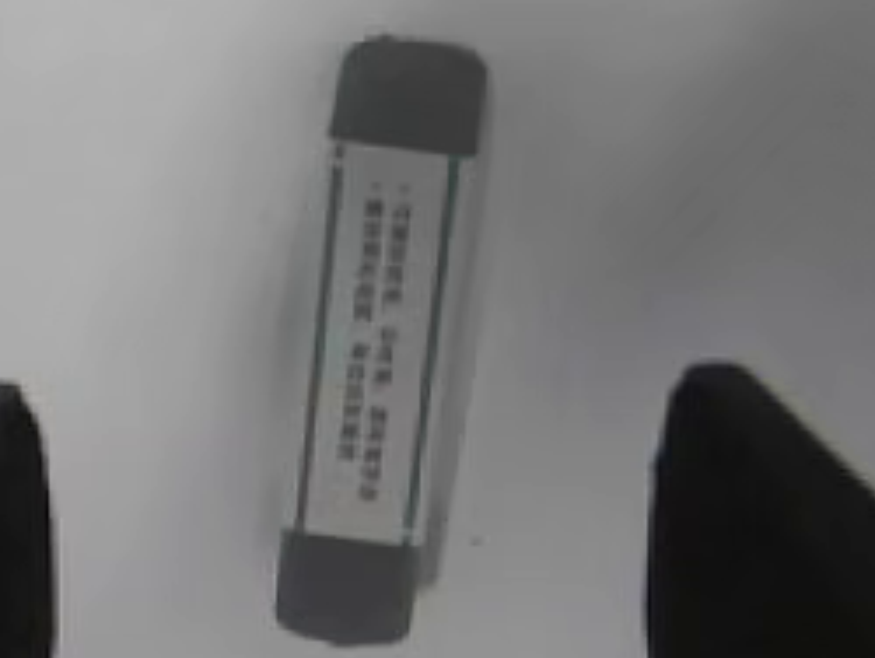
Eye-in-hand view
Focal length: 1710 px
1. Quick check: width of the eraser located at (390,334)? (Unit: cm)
1.5cm
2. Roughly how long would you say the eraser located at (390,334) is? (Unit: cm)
6.8cm
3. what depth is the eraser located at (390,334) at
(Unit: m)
0.181m
